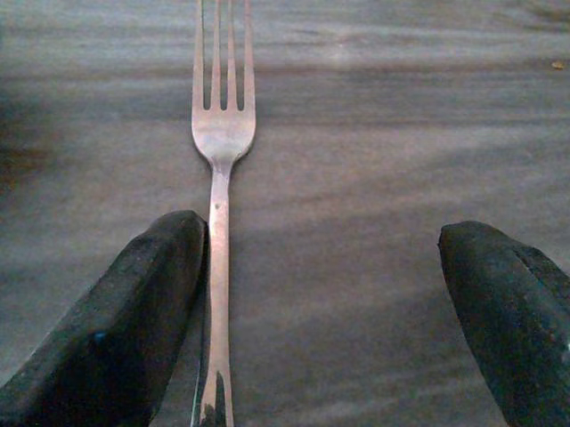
Question: Determine whether the spot at [313, 96] or the spot at [209, 366] is closer to the camera.
Answer: The spot at [209, 366].

Question: what depth is the fork at pixel [219, 178] at
Give it in millimetres.
Answer: 109 millimetres.

Question: How much farther than the spot at [204, 259] is the spot at [284, 43] from the camera? Give it in millimetres.
Answer: 57 millimetres.

Question: Checking: how far is the spot at [247, 323] from my camera right now? Give it in millimetres.
Answer: 88 millimetres.

Question: Is it the case that the spot at [75, 286] lies farther from the camera than the spot at [525, 20]? (yes/no)
Answer: No.

